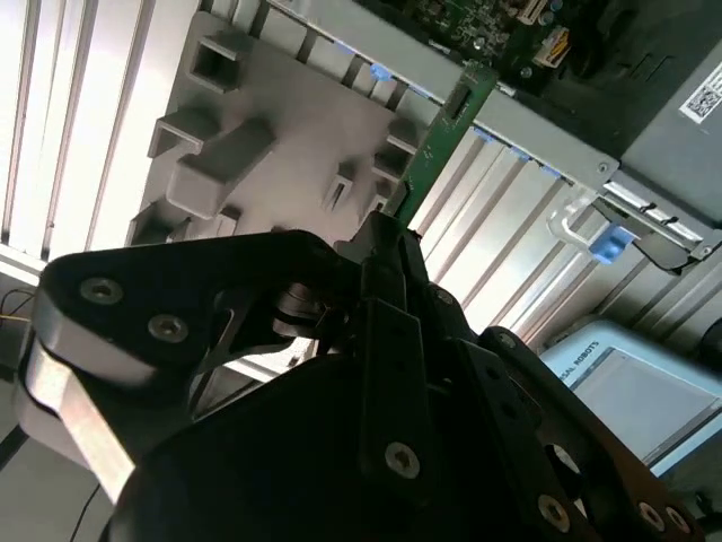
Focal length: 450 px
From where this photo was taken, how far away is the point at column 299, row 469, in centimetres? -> 6.5
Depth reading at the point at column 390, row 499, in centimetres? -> 6.2
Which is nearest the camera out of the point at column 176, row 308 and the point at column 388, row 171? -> point at column 176, row 308
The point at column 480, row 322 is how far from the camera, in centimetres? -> 45.8
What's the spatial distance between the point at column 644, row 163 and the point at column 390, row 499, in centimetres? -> 21.3
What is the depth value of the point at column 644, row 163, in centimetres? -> 20.9
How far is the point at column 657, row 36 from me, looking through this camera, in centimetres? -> 22.8
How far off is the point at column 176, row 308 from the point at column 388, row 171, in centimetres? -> 28.4
